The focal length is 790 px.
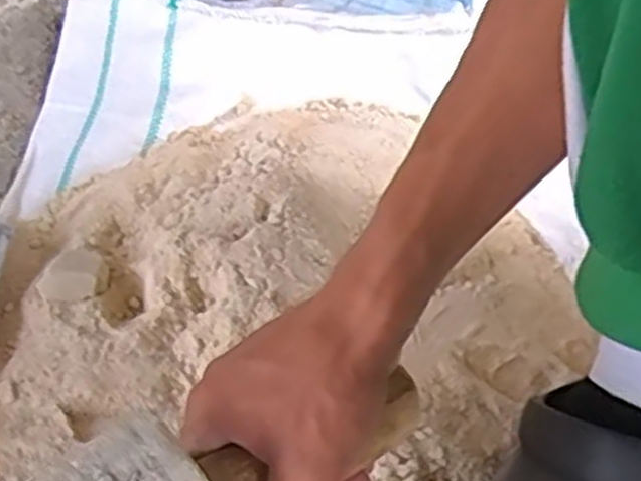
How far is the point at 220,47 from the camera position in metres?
0.71

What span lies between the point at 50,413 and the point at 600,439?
29.5 cm

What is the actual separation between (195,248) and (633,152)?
304 mm

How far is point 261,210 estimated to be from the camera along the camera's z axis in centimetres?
55.1

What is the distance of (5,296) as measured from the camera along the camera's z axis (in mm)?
512

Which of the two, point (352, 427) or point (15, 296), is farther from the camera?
point (15, 296)

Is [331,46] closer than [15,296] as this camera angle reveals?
No

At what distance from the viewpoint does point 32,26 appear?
2.512 ft

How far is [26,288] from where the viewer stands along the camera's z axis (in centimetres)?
52.7

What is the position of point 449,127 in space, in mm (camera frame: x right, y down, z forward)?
(54, -49, 356)

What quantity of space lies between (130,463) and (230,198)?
296 mm

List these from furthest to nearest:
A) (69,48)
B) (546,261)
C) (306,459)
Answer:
(69,48) > (546,261) > (306,459)

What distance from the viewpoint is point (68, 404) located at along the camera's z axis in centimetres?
46.2

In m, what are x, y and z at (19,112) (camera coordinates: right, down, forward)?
(-0.270, -0.116, 0.676)

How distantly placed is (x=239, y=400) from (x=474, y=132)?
0.15 m

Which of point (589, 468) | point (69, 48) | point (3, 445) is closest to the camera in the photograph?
point (589, 468)

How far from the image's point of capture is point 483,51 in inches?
14.47

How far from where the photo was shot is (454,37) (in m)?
0.70

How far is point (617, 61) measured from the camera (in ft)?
0.88

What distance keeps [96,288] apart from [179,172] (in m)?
0.13

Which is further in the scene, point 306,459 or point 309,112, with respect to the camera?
point 309,112

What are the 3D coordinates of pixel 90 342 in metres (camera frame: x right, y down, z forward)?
(-0.146, 0.065, 0.486)

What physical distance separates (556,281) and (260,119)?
10.85 inches
